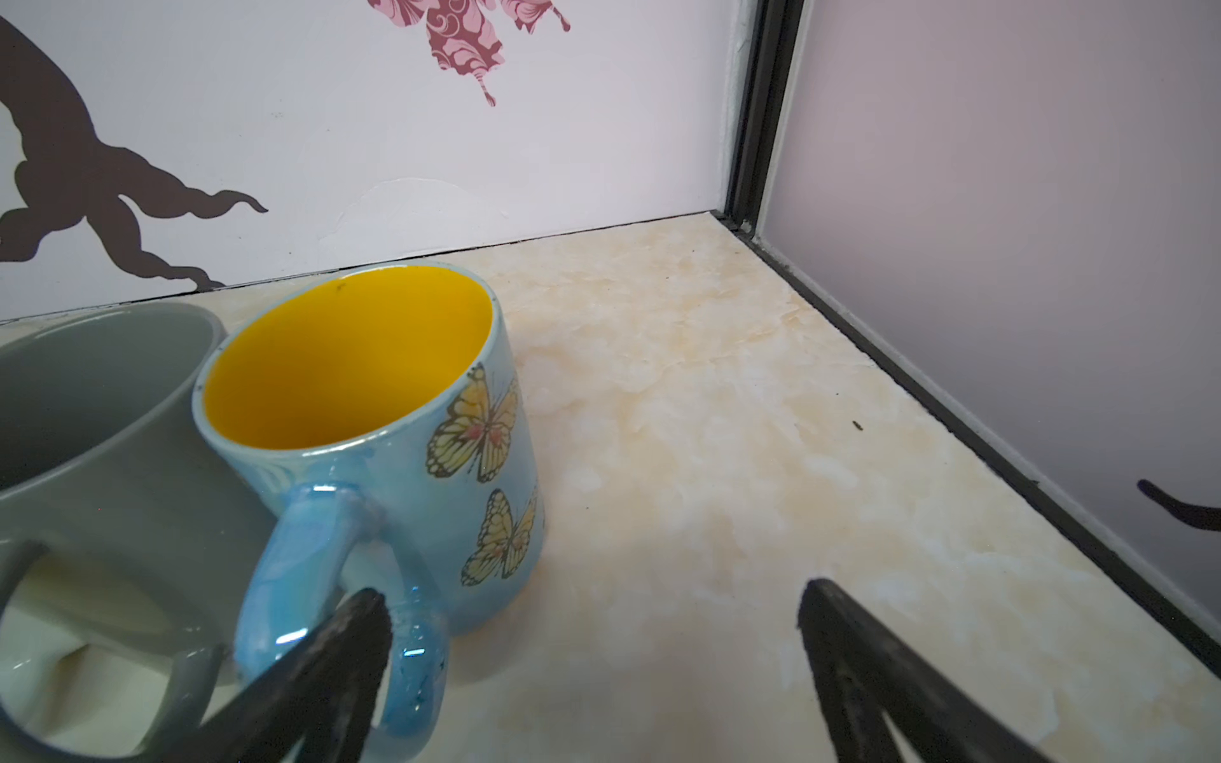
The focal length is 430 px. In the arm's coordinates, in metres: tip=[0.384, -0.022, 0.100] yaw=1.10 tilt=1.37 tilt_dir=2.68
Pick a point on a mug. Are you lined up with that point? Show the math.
Mug: pixel (133, 526)
Going straight down, the gripper lands at: (602, 729)
Offset right in the picture ≈ -0.120 m
Offset up in the picture ≈ 0.022 m
Picture right, in the arm's axes = (cos(yaw), sin(yaw)) = (cos(1.10), sin(1.10)) = (0.454, 0.891)
Picture up, in the arm's axes = (-sin(yaw), cos(yaw)) = (-0.891, 0.454)
Move = offset right * picture right + offset up * picture up = -0.120 * (0.454, 0.891) + 0.022 * (-0.891, 0.454) = (-0.074, -0.097) m
New position = tip + move = (0.384, -0.022) + (-0.074, -0.097) = (0.310, -0.119) m
Length of the move = sqrt((-0.074)^2 + (-0.097)^2) = 0.122 m
Lined up (within 0.02 m)? 0.122 >= 0.02, so no
